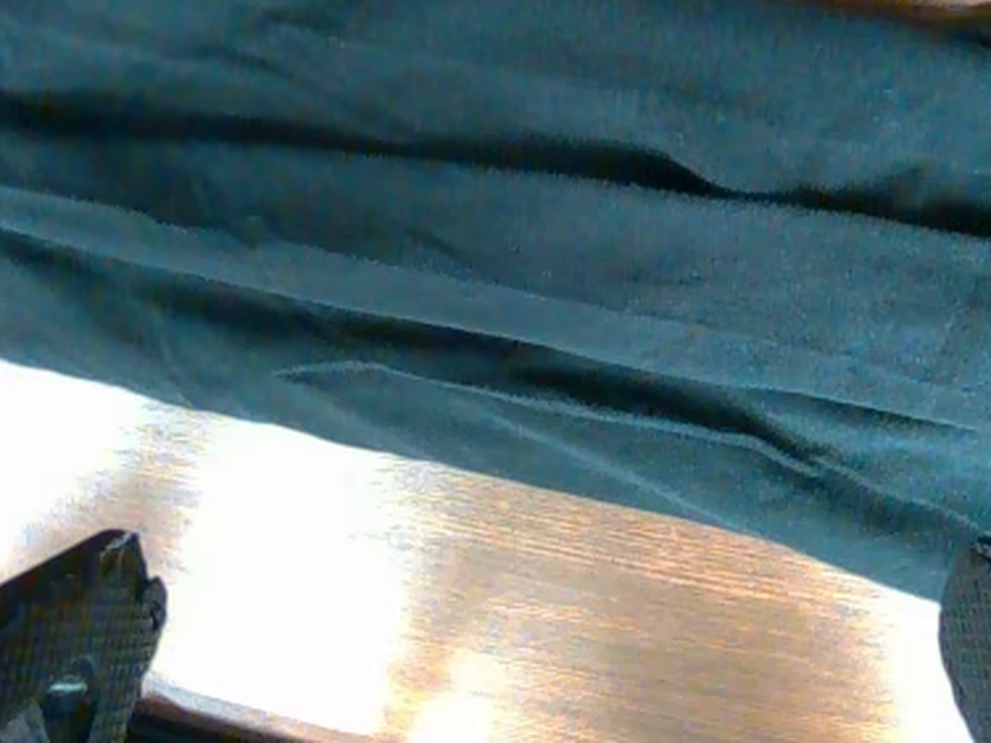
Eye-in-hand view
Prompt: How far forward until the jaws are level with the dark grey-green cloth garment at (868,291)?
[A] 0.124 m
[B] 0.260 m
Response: [A] 0.124 m

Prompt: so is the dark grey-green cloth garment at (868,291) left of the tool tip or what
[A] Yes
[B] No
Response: [B] No

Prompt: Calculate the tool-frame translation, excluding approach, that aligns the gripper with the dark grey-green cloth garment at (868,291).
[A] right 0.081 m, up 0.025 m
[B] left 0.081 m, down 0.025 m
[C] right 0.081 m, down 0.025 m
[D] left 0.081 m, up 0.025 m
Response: [C] right 0.081 m, down 0.025 m

